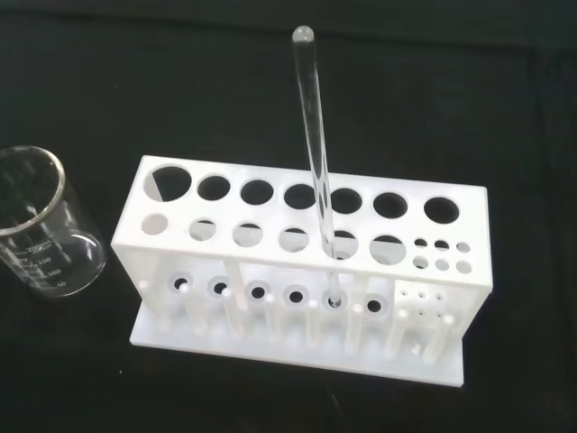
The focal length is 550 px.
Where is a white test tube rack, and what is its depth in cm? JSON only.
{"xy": [297, 280], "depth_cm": 41.0}
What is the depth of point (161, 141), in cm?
49.2
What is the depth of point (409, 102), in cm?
51.3
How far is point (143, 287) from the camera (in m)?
0.339
